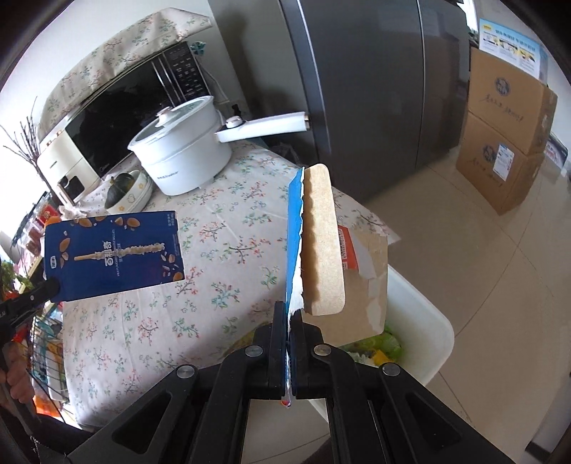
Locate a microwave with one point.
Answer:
(107, 118)

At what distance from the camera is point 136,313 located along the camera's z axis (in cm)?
32.8

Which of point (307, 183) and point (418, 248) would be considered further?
point (418, 248)

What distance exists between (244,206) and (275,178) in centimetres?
9.1

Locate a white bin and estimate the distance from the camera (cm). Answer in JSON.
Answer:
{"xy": [428, 321], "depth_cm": 28.1}

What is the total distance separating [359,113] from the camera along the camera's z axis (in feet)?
1.460

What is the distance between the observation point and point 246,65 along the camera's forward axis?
0.563m

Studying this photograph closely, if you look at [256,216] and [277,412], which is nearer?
[256,216]

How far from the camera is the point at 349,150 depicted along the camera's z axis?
51.7 centimetres

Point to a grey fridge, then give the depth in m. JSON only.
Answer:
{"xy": [357, 89], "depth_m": 0.393}

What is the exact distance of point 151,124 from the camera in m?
0.439

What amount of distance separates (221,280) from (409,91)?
706mm

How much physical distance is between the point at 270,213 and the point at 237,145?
0.328 meters

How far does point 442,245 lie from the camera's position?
58.3cm

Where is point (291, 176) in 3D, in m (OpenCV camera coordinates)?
(0.010, -0.151, 0.424)

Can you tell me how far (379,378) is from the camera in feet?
0.208

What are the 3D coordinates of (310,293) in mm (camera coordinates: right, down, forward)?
(12, 21, 108)

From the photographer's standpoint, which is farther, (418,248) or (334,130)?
(418,248)

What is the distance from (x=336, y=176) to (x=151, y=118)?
23.08 inches

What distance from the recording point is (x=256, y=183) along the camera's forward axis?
0.439m
